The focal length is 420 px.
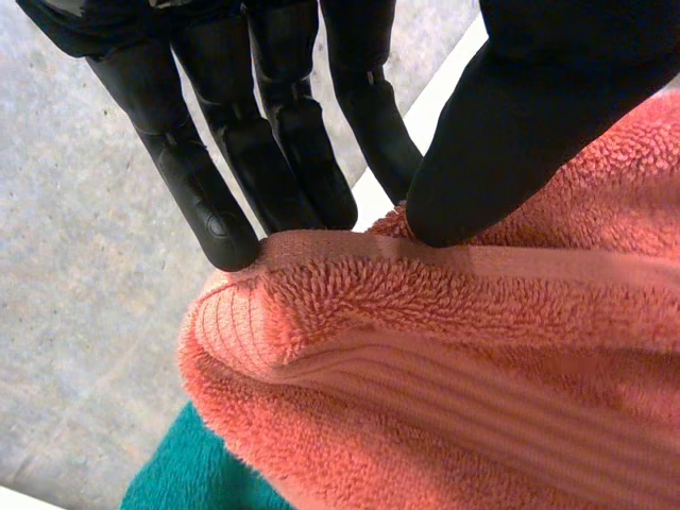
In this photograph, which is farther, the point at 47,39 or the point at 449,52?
the point at 449,52

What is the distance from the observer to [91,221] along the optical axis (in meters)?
0.516

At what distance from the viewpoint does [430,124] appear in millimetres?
550

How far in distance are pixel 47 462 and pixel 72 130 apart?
0.415 metres

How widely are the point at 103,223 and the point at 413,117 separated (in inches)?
18.03

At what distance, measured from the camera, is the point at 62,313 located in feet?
1.679

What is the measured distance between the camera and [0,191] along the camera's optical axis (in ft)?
1.569

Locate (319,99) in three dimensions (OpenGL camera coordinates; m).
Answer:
(-0.033, 0.238, -0.623)

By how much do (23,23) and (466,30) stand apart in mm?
637

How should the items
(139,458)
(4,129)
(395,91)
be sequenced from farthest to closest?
(395,91), (139,458), (4,129)

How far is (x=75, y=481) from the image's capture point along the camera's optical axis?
533 millimetres

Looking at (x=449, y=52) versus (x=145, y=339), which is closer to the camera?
(x=145, y=339)

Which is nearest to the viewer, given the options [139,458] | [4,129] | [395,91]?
[4,129]

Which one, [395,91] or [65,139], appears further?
[395,91]

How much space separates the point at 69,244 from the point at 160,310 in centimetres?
13.6

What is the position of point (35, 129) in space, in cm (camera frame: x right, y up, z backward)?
(-35.9, 15.2, -48.6)

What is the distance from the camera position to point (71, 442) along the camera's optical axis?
0.528 metres

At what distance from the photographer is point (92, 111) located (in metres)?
0.508

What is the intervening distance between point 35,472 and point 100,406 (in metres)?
0.102

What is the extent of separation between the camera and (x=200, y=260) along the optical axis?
0.572 m

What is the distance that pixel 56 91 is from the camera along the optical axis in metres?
0.491

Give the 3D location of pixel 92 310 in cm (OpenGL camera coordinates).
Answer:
(-31.4, -6.6, -52.5)

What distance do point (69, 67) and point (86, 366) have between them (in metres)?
0.367
